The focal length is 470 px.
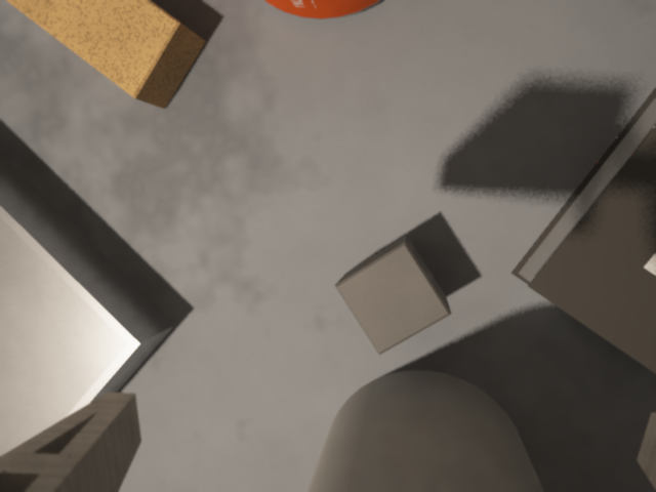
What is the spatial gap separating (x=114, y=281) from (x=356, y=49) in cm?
14.3

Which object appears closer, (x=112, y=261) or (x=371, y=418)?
(x=371, y=418)

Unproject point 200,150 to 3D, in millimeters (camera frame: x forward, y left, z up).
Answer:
(206, 56, 42)

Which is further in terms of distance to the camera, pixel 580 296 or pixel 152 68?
pixel 152 68

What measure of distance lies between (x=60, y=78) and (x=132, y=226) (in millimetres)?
74

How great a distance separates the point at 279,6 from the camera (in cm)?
18.5

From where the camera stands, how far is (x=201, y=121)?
20.4 cm

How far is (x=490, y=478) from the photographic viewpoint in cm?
12.8

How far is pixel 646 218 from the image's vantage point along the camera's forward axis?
151mm

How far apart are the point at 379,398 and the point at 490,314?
0.056 metres

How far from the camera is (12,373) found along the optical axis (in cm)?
23.2

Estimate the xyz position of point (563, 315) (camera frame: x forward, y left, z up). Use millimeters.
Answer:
(186, -93, -27)

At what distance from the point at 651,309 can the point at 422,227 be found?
8.2 cm

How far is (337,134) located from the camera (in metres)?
0.195

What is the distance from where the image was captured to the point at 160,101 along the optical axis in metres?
0.200

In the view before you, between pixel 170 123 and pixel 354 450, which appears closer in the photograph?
pixel 354 450

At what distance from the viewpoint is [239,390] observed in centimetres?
21.4
